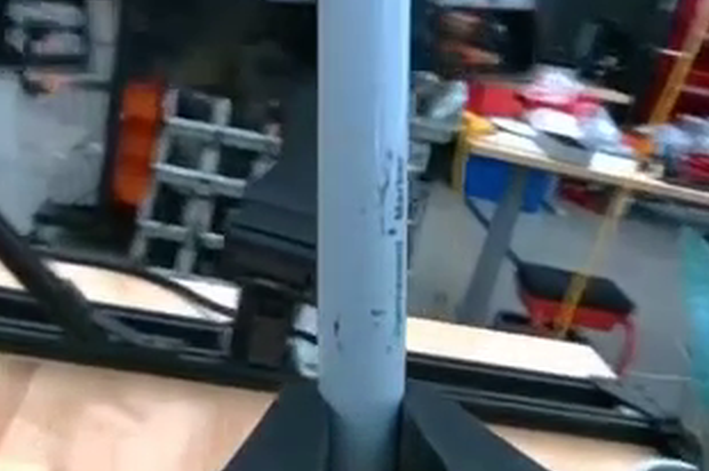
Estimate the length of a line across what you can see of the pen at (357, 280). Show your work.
Actual size ≈ 1.1 cm
Opposite edges: (318, 280), (405, 281)
Apparent size = √((405 - 318)² + (281 - 280)²) = 87 px
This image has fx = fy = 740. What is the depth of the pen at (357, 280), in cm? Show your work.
Depth = focal length × actual size / apparent size = 740 × 1.1 / 87 = 9.4 cm
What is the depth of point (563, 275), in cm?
246.7
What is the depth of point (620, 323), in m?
2.32
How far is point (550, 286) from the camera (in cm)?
238.3
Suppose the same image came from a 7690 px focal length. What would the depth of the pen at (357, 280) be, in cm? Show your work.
Depth = focal length × actual size / apparent size = 7690 × 1.1 / 87 = 97.2 cm
